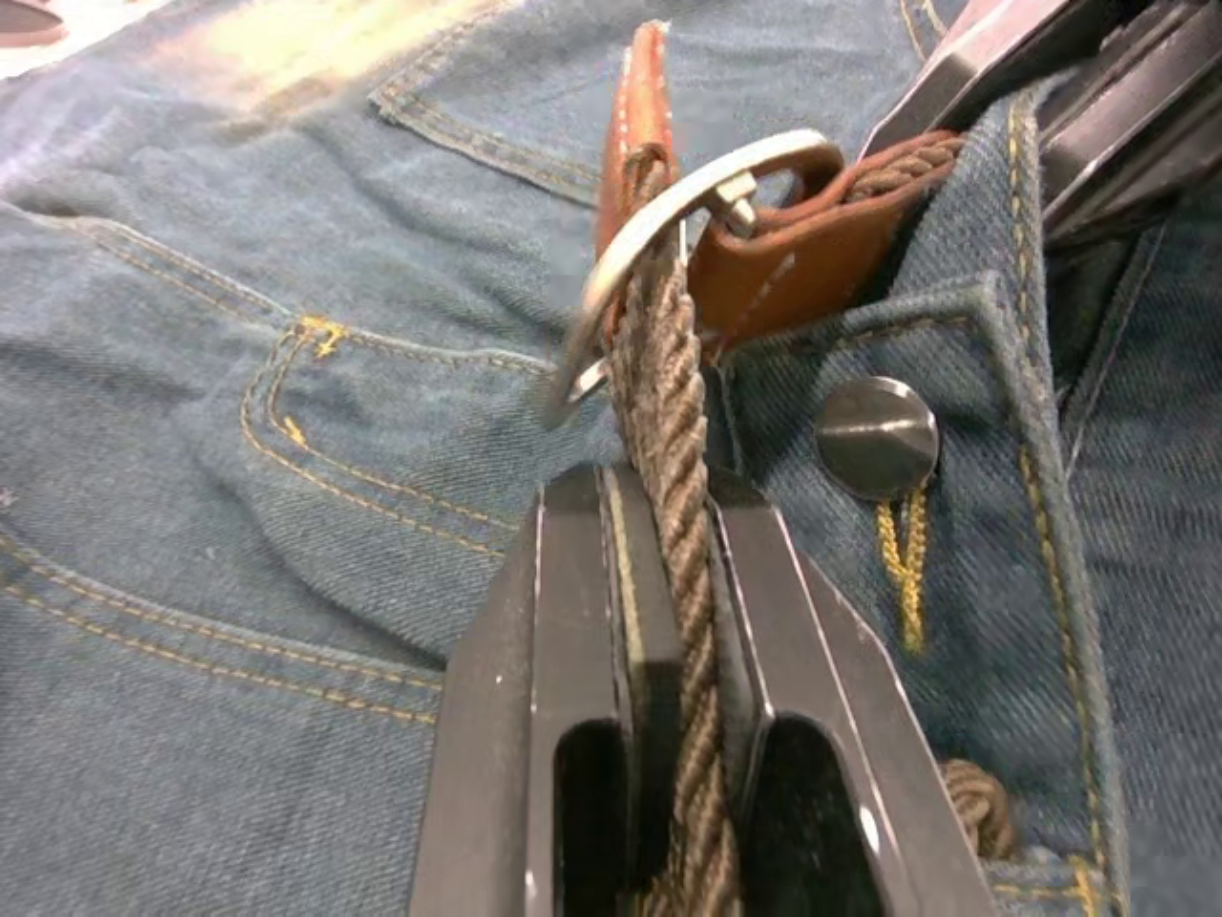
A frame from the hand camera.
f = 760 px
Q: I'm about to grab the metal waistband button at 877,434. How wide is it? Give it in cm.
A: About 1.5 cm.
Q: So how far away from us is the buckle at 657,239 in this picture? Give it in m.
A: About 0.080 m.
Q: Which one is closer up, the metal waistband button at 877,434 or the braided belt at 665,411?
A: The braided belt.
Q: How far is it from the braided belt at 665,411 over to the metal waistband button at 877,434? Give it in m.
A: About 0.035 m.
